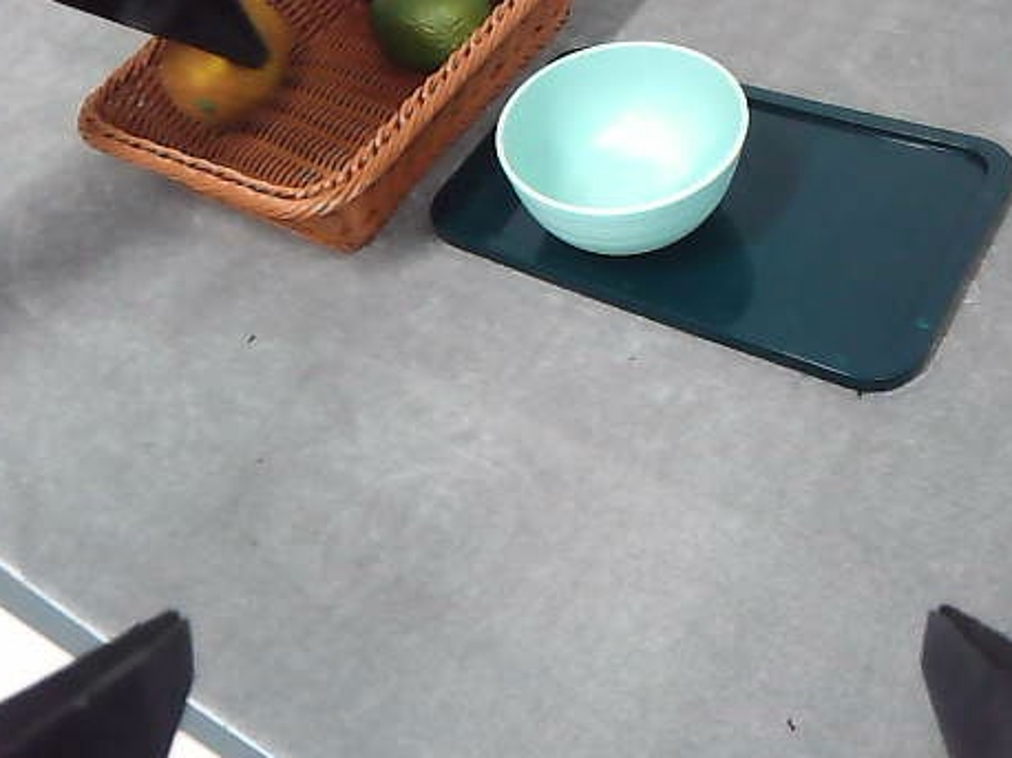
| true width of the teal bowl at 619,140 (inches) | 4.6 |
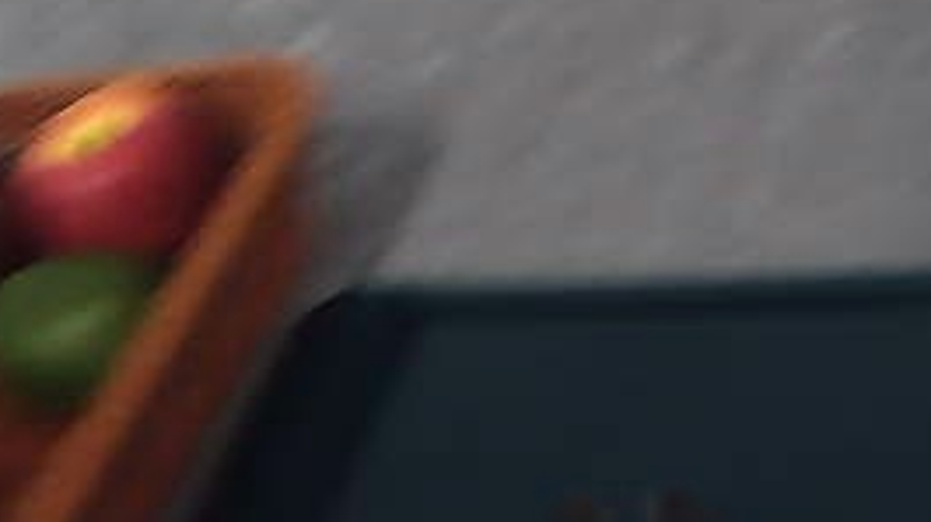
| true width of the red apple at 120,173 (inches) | 2.7 |
